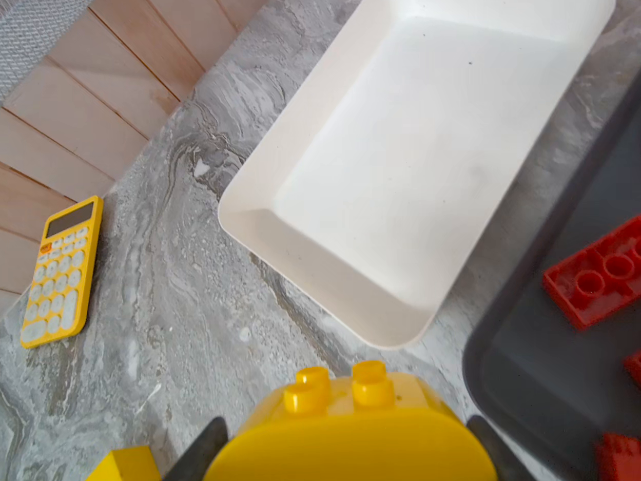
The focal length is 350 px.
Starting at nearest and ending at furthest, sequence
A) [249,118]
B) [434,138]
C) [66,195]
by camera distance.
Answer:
[434,138] → [249,118] → [66,195]

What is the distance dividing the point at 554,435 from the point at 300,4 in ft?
1.472

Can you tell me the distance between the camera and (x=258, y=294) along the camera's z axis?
0.283 meters

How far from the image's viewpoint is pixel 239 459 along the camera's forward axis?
7.4cm

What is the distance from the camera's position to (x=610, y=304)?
0.556 feet

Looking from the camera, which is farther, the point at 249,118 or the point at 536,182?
the point at 249,118

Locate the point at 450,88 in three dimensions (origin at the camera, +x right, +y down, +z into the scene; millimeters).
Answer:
(108, -118, 276)

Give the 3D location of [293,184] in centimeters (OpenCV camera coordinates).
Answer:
(-2.3, -4.7, 30.8)

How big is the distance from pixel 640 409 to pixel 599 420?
0.063 ft

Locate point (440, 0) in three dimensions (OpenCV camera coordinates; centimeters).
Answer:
(10.7, -19.9, 29.6)

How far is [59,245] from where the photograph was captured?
39.0 cm

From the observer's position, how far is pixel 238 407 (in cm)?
25.5

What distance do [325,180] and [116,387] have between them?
243 millimetres

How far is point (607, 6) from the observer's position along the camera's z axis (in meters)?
0.203

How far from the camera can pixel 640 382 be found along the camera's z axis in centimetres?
15.9

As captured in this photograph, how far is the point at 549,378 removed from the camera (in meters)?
0.181

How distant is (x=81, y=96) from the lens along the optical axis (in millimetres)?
431

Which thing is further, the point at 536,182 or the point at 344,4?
the point at 344,4

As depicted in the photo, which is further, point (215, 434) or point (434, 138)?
point (434, 138)

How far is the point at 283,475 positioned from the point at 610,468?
0.160 meters

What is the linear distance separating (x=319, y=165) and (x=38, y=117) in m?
0.344

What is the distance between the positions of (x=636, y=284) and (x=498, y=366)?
0.266ft

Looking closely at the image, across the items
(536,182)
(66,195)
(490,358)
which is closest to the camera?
(490,358)
